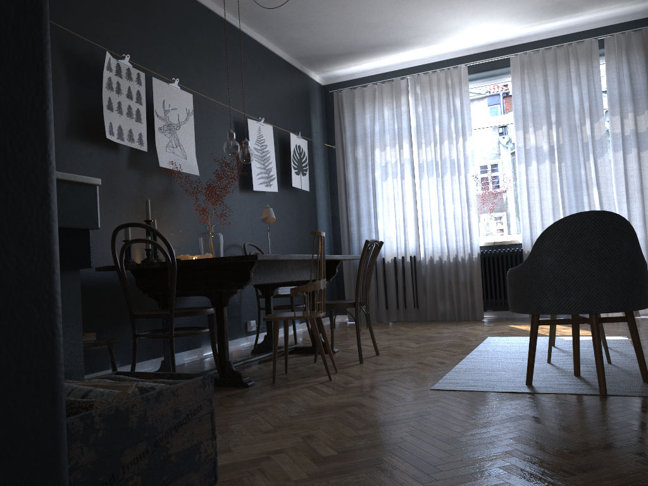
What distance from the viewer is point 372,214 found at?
6582mm

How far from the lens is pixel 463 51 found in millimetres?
6279

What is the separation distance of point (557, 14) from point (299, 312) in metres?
4.21

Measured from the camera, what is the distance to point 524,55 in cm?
587

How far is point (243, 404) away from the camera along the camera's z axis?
2.70 metres

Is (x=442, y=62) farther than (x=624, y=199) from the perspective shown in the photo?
Yes

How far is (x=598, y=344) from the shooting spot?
8.20ft

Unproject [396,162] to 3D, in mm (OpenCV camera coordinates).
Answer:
(835, -1026, 6464)

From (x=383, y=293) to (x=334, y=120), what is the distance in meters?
2.23

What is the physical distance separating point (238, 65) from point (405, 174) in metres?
2.26

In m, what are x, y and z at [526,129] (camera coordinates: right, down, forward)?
(2.10, -1.27, 5.81)

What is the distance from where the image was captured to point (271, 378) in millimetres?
3326

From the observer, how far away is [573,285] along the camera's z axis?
2.51m

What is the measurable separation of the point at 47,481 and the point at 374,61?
6.08 meters

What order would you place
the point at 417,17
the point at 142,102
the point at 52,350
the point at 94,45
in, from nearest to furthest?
the point at 52,350 → the point at 94,45 → the point at 142,102 → the point at 417,17

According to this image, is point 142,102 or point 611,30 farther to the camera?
point 611,30

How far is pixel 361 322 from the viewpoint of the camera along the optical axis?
21.7 feet

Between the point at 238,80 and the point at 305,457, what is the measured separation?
411cm

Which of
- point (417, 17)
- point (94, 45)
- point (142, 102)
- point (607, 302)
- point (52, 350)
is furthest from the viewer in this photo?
point (417, 17)

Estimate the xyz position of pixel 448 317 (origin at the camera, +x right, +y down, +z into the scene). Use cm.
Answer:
(136, 72, 613)

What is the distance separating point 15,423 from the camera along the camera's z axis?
1014 millimetres

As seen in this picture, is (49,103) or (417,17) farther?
(417,17)

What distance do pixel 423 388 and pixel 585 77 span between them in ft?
14.2
